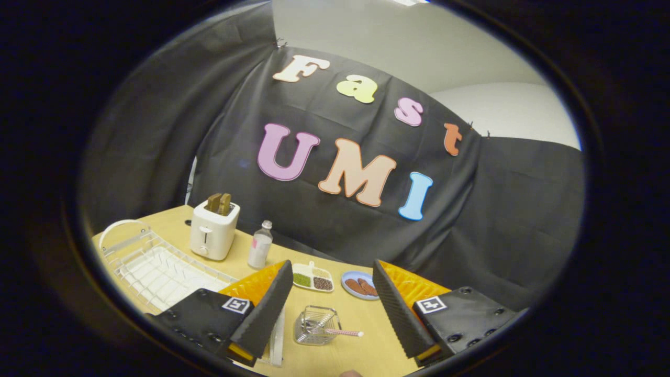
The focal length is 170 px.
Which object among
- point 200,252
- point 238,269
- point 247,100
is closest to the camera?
point 200,252

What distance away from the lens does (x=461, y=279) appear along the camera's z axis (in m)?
0.734

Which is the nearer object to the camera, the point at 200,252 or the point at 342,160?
the point at 200,252

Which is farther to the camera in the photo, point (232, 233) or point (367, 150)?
point (367, 150)

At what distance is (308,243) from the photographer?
0.882 m

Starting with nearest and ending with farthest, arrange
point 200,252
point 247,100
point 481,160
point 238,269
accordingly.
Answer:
point 200,252 < point 238,269 < point 247,100 < point 481,160

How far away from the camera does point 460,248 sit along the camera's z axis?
0.866m

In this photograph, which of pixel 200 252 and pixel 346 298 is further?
pixel 346 298

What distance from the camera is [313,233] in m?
0.879

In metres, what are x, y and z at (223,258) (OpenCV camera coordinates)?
(-0.391, 0.247, 0.451)

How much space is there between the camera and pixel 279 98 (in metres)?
0.783

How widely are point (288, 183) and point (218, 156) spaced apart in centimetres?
45.2

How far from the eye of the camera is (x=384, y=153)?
36.00 inches

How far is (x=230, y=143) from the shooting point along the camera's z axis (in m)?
0.763

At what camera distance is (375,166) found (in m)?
0.903

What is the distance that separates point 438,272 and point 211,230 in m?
1.261

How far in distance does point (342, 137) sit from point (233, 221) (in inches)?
27.39

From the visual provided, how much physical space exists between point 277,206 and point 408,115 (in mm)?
1012

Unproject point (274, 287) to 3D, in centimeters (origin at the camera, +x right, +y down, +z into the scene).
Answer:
(-4.3, 7.2, 9.5)

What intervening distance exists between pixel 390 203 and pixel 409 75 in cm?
179.9

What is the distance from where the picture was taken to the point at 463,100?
118.0 cm

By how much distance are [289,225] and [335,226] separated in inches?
9.57

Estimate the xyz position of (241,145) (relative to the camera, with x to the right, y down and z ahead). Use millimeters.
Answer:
(-515, -306, 774)
